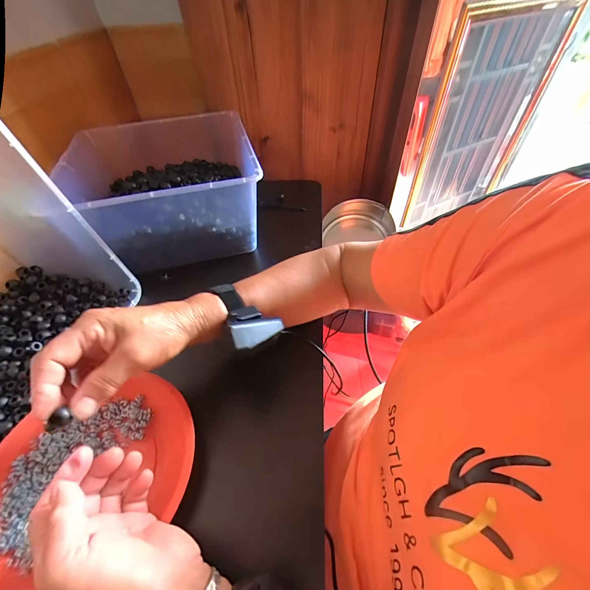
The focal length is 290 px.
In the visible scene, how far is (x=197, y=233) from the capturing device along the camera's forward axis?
45.6cm

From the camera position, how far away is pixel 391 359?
0.700m

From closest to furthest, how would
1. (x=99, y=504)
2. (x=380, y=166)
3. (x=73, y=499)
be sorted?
(x=73, y=499) < (x=99, y=504) < (x=380, y=166)

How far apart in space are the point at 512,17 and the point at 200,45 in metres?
0.578

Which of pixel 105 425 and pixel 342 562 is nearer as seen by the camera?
pixel 342 562

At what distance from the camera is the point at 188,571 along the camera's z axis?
0.187 meters

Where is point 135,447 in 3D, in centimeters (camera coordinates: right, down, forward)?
(-16.8, 16.1, 30.5)

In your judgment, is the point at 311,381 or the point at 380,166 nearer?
the point at 311,381

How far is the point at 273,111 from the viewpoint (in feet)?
2.131

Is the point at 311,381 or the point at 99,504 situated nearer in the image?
the point at 99,504

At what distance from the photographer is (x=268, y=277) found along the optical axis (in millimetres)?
336

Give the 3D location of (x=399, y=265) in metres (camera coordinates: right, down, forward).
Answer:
(0.103, -0.029, 0.285)

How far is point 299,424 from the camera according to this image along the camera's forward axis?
1.251 ft

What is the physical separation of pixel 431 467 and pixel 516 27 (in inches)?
31.44

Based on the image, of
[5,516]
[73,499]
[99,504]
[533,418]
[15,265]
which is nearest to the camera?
[533,418]

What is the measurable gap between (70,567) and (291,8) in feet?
2.493

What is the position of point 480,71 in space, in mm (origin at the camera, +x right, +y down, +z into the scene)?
(381, -459, 596)

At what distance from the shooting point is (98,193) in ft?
1.762

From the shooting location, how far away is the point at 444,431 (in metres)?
0.203

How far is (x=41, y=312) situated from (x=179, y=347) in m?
0.271

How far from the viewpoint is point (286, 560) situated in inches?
11.71

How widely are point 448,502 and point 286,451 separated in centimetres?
22.4

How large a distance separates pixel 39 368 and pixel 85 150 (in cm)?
48.3
